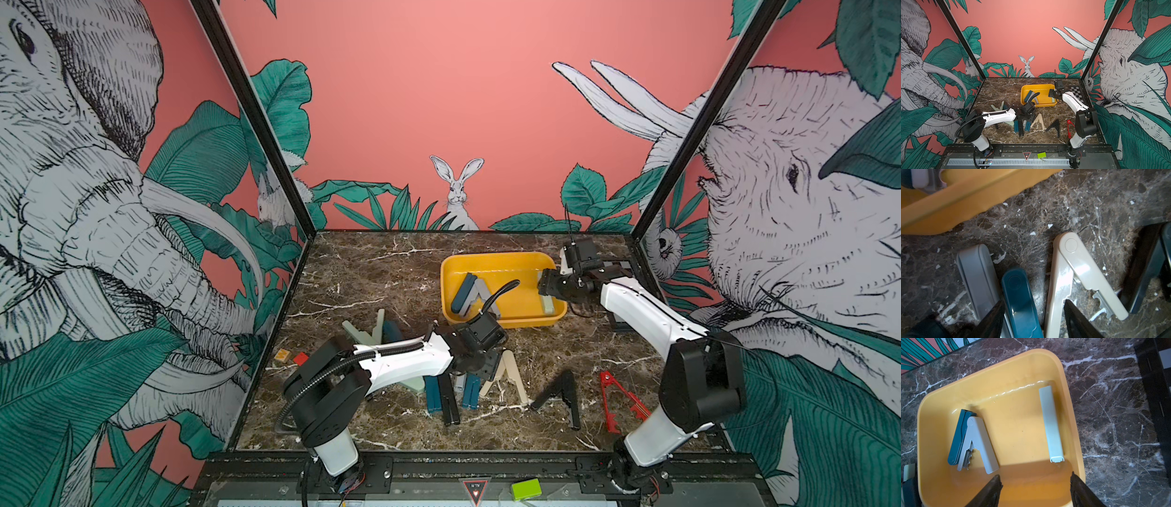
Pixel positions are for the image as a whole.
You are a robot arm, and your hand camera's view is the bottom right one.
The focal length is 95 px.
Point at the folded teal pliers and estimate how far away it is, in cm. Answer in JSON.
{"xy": [957, 441], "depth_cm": 24.9}
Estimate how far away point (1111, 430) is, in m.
0.19
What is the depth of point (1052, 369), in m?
0.18
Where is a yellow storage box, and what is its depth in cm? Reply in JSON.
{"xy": [1018, 411], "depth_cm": 23.9}
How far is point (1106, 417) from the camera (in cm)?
19.3
